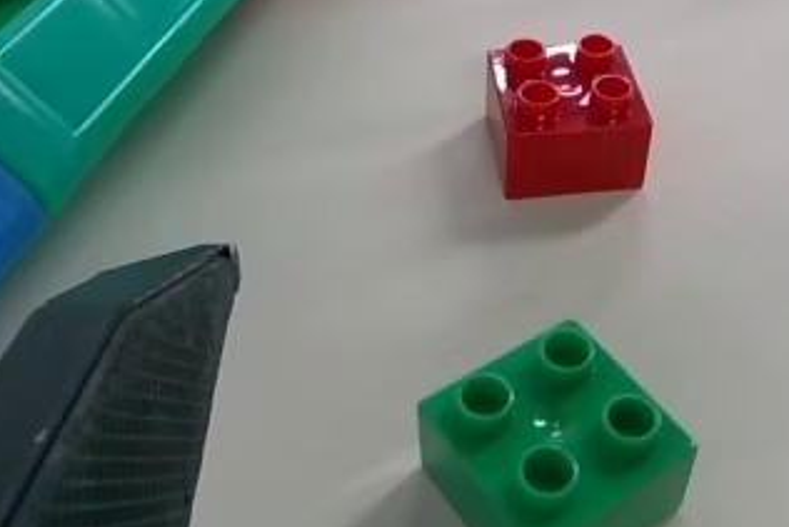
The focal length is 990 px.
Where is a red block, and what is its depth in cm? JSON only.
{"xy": [568, 113], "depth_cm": 21.2}
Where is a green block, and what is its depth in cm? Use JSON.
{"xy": [558, 455], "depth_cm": 14.5}
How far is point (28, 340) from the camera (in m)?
0.074
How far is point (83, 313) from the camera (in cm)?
7.7
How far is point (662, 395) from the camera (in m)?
0.174
